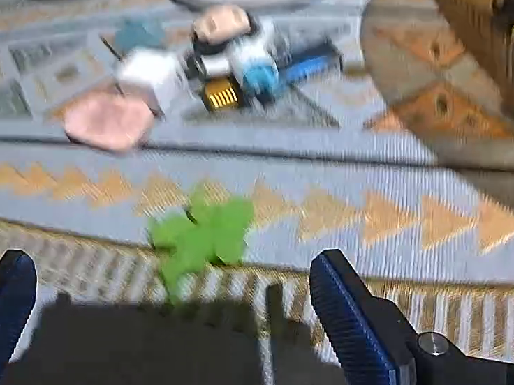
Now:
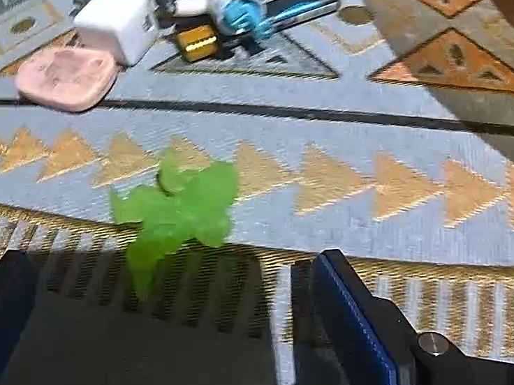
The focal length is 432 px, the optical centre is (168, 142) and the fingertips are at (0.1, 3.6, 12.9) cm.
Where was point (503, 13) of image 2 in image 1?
[483, 66]
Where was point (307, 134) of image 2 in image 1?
[310, 173]
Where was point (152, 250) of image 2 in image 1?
[181, 266]
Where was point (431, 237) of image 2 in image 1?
[410, 258]
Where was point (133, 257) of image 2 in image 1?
[166, 272]
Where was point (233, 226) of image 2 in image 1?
[246, 247]
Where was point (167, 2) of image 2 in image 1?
[196, 61]
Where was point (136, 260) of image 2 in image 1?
[169, 275]
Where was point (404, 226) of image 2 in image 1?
[386, 249]
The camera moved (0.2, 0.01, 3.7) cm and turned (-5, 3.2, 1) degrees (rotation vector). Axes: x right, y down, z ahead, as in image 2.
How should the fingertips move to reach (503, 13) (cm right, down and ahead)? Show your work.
Match in image 1: (483, 66)
Lens distortion: too large to triangulate
Estimated depth ~ 13.1 cm
Right of the camera ~ 13.7 cm
Down from the camera ~ -5.3 cm
Offset = (right, down, depth) - fingertips = (13.7, -5.3, 13.1) - (0.1, 3.6, 12.9) = (13.6, -8.9, 0.2) cm
Between the fingers? no
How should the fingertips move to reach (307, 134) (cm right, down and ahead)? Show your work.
Match in image 1: (310, 173)
Lens distortion: small
With the camera's turn undone = (310, 173) rotated by (5, -3.2, -1) degrees = (284, 133)
Disparity in x = 284 - 307 = -23 px
Pixels from centre = 284 - 168 = 116 px
Depth = (focal length * move right - pixels from centre * move ahead) / disparity = (432 * 0.2 - 116 * 3.7) / (-23) = (86.4 - 429.2) / (-23) = -342.8 / (-23) = 14.9 cm
Right of the camera ~ 5.0 cm
Down from the camera ~ -0.3 cm
Offset = (right, down, depth) - fingertips = (5.0, -0.3, 14.9) - (0.1, 3.6, 12.9) = (4.9, -3.9, 2.0) cm
Between the fingers? no
